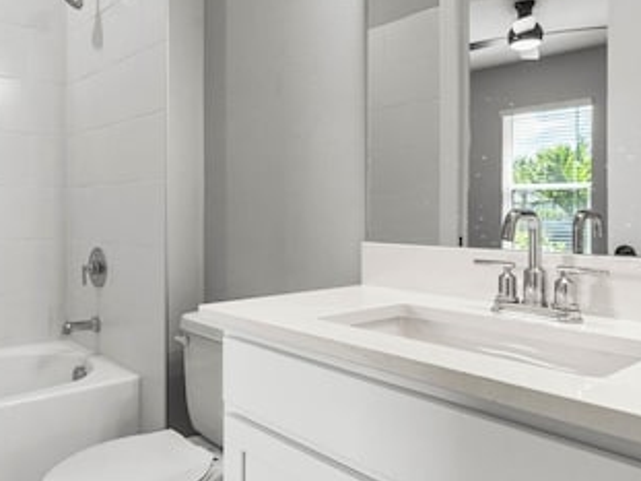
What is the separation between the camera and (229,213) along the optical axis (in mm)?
1958

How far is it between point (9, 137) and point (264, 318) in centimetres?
184

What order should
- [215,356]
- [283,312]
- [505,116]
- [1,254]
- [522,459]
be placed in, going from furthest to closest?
[1,254]
[215,356]
[505,116]
[283,312]
[522,459]

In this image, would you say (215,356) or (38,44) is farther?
(38,44)

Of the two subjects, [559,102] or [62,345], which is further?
[62,345]

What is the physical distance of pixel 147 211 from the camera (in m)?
2.01

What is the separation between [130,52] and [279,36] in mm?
662

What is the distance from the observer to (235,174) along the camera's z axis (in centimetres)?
193

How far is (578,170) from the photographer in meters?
1.24

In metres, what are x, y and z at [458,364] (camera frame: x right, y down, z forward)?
(0.16, 0.15, 0.80)

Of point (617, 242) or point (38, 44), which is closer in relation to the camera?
point (617, 242)

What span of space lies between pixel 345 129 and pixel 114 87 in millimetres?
1063

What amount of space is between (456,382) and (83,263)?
6.55 feet

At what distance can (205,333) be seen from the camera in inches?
69.2

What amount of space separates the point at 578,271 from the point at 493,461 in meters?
0.56

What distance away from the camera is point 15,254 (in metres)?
2.33

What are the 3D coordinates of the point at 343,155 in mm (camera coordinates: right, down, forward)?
(49, -233, 1631)

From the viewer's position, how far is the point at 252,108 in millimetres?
1865

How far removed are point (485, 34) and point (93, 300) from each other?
1.76m

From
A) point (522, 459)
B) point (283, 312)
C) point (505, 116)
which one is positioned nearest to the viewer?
point (522, 459)

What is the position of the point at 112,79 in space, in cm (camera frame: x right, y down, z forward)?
(-82, -64, 217)

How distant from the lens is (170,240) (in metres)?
1.95

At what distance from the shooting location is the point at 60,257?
2.48m
